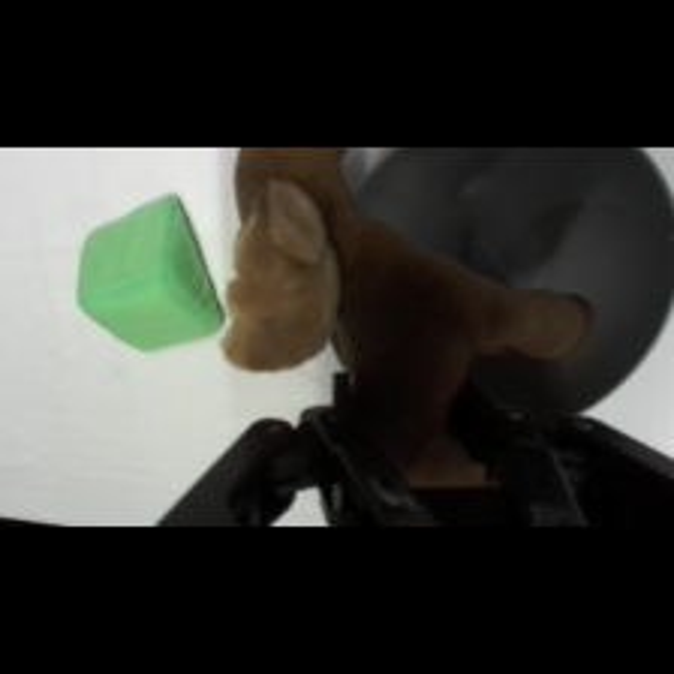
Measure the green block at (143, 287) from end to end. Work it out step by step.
Physical size: about 9.3 cm
Edges: (119, 219), (164, 343)
Size in the image = sqrt((164 - 119)^2 + (343 - 219)^2) = 132 px
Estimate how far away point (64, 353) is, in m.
0.315
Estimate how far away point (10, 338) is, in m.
0.318
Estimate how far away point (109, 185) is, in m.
0.259
